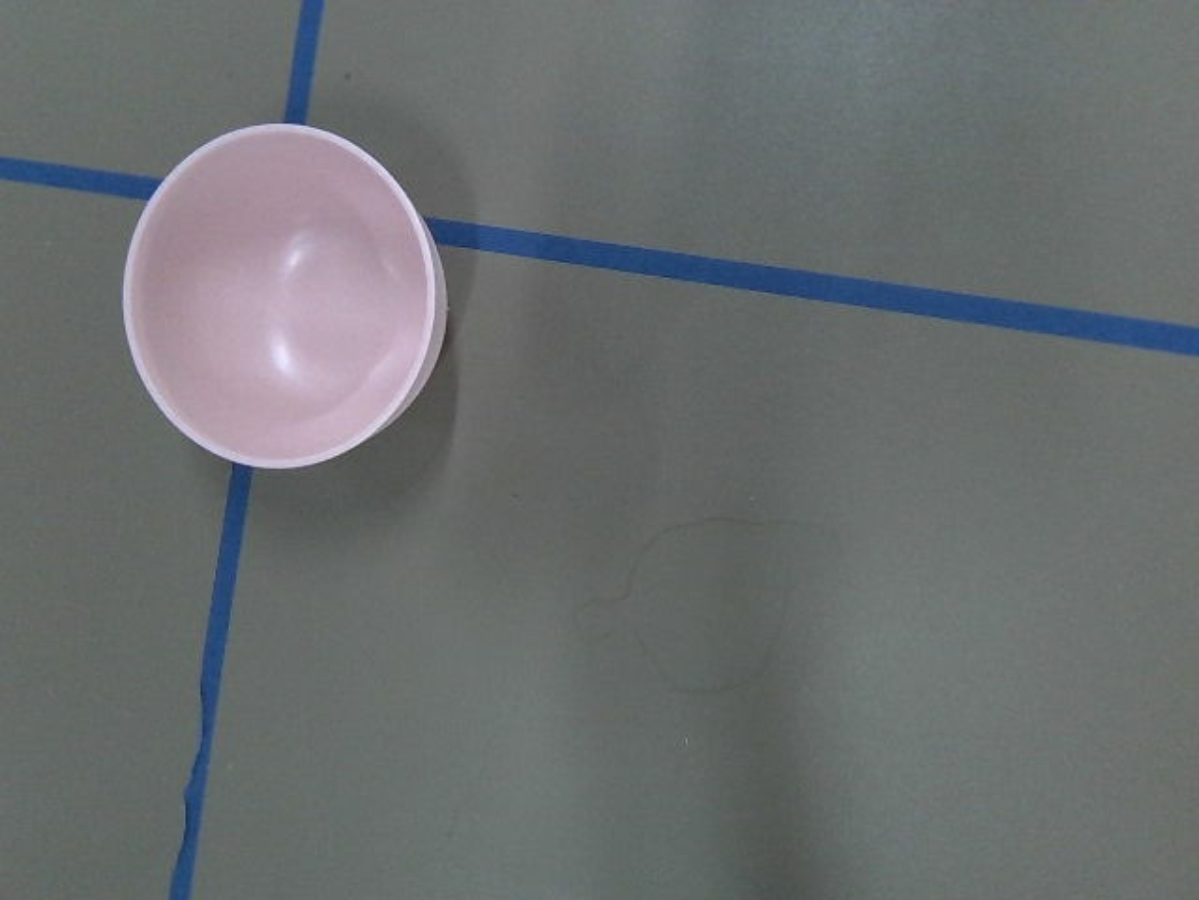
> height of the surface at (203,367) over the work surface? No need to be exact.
3 cm
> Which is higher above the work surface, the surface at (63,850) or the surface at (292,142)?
the surface at (292,142)
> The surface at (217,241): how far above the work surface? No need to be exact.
3 cm
